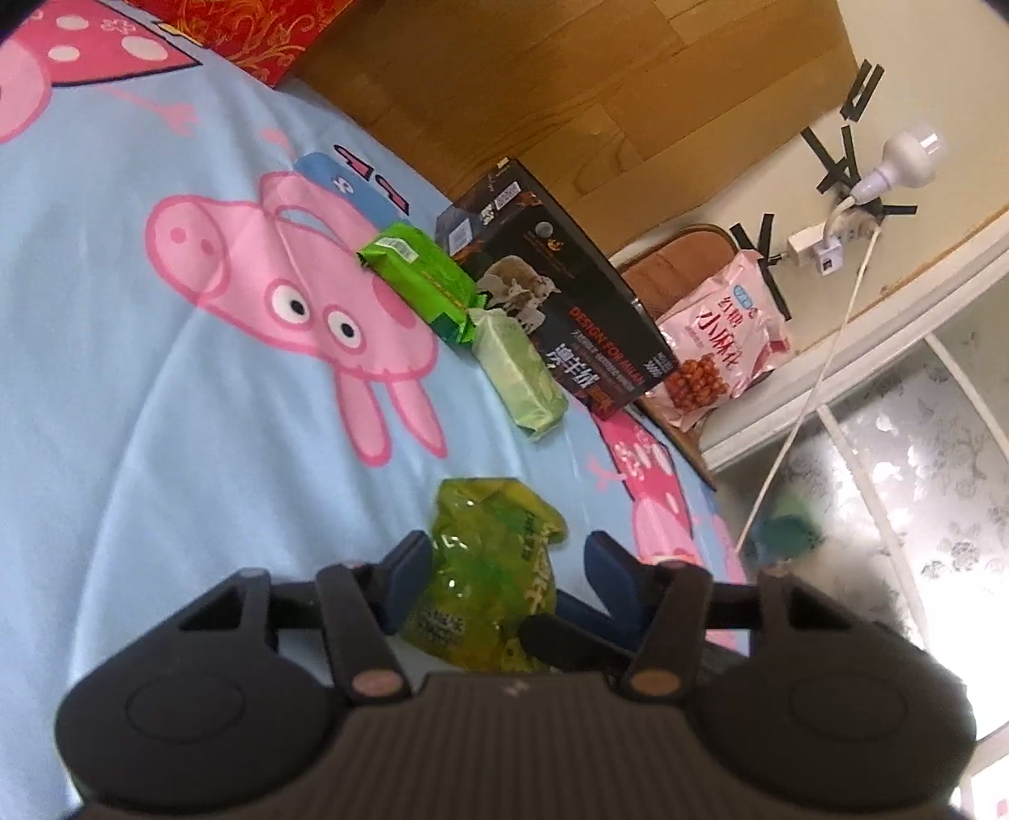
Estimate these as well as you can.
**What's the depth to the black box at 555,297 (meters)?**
0.296m from the camera.

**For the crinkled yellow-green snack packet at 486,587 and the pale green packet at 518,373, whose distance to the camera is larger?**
The pale green packet, by depth.

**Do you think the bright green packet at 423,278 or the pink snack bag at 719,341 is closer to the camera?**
Looks like the bright green packet.

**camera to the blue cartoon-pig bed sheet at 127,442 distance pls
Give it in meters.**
0.087m, roughly.

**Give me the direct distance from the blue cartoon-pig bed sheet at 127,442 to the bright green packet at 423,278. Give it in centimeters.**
Roughly 16.6cm in a straight line.

